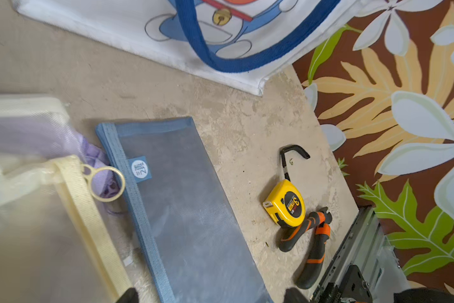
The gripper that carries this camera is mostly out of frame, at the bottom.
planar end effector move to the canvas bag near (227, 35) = right by 1.7 cm, up by 11.4 cm
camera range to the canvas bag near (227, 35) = 23.9 cm
